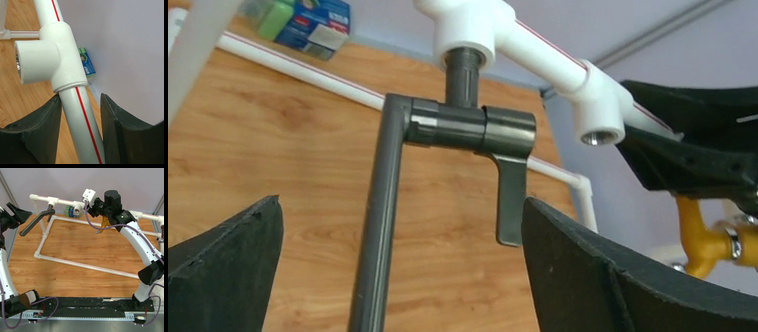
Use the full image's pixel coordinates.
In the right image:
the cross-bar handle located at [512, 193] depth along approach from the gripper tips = 2.2 in.
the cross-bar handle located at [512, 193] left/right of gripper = Right.
